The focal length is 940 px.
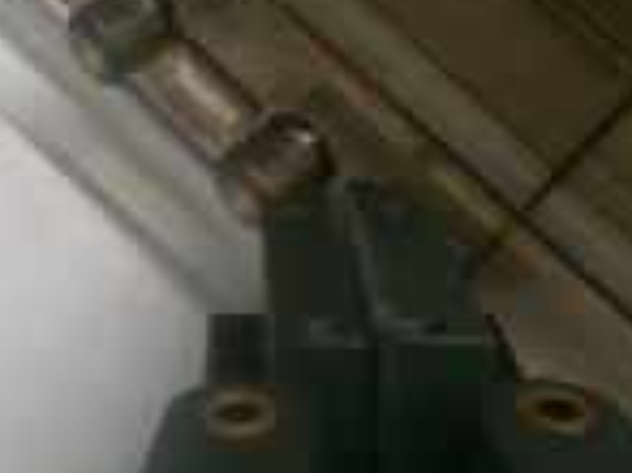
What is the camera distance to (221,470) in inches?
2.43

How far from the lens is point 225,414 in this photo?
6.8cm

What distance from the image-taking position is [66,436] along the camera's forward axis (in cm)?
10.4

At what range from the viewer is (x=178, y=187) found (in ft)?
0.401

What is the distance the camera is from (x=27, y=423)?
10.4cm

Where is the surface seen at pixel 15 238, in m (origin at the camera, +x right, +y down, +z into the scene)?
(-0.037, 0.000, 0.113)

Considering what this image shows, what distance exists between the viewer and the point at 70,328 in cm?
11.0

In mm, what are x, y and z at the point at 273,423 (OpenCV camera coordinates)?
(-3, 13, 67)

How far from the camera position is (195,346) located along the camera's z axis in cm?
11.3

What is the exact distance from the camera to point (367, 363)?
2.92 inches

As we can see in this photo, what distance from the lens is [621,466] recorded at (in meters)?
0.064
